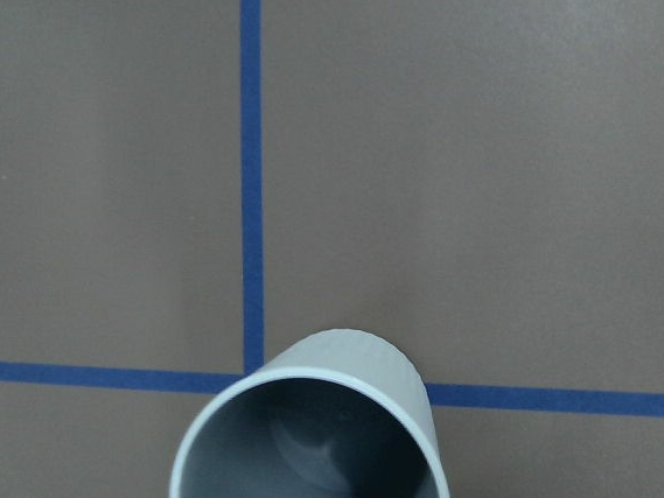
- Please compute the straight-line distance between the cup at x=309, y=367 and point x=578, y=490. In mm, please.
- ~154 mm
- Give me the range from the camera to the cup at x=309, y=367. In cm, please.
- ~15.6 cm
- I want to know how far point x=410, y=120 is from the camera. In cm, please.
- ~24.2 cm
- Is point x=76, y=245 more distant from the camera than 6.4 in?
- yes
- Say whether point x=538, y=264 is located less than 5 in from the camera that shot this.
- no
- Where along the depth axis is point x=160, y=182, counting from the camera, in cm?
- ~25.9 cm
